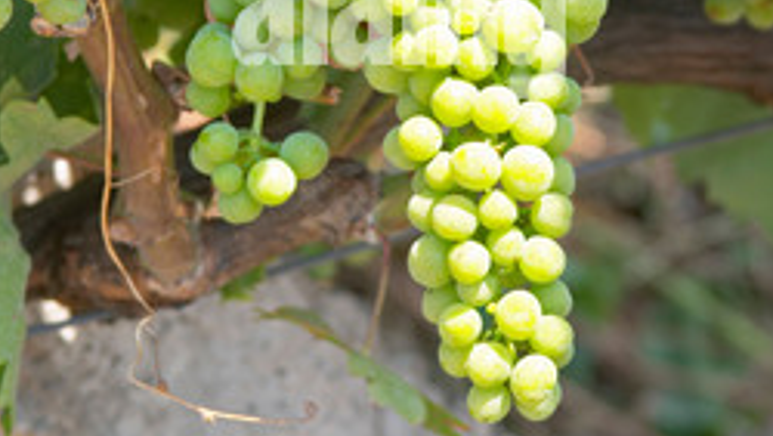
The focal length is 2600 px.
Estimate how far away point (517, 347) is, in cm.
58.3
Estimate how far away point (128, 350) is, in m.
0.853
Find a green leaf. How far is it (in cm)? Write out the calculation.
Location: (4, 239)
Edge pixels: (4, 422), (26, 100)
Size in the image = √((26 - 4)² + (422 - 100)²) = 323 px
Real size ≈ 8.0 cm
Depth = focal length × real size / size in the image = 2600 × 8.0 / 323 = 64.4 cm
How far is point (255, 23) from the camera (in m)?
0.593
